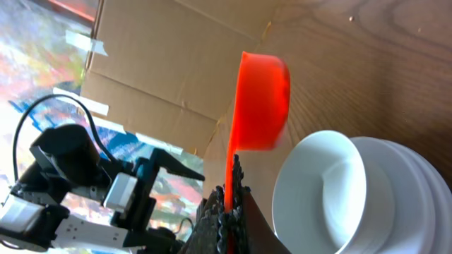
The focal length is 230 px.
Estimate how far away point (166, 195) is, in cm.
124.6
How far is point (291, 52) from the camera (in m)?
0.588
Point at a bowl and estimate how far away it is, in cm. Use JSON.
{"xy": [333, 200], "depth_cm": 23.9}
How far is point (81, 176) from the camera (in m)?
0.318
